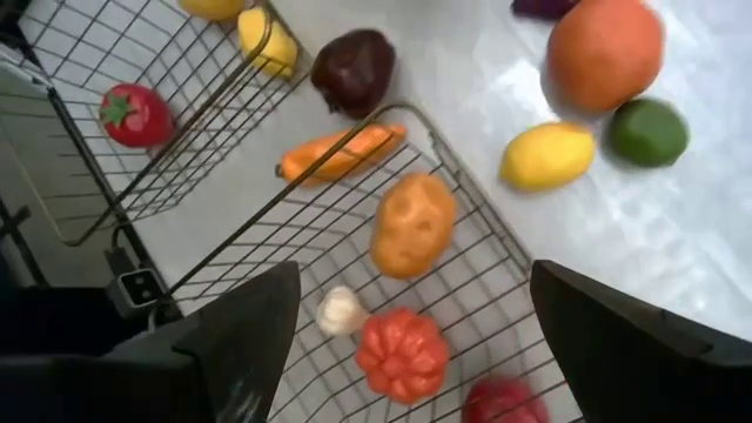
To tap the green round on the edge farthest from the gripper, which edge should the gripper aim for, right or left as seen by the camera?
Right.
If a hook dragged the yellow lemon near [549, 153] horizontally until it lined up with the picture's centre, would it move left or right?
Left.
